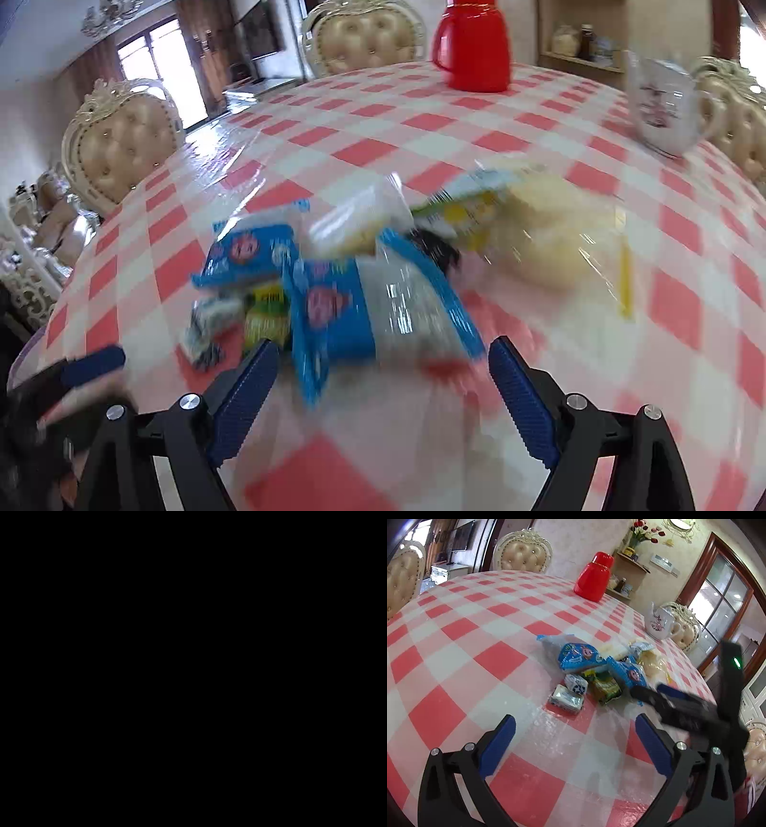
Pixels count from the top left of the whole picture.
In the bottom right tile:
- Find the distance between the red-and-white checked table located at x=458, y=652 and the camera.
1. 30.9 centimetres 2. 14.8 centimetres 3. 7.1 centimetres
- 2.
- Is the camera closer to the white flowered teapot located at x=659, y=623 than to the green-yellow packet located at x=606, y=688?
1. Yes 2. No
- 2.
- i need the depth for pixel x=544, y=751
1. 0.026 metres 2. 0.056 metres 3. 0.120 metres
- 3.
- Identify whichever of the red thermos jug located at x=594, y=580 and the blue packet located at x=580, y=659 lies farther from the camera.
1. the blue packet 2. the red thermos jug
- 2.
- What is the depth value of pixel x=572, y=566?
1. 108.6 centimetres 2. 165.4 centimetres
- 1.
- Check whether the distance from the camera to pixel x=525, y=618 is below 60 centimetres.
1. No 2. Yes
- 2.
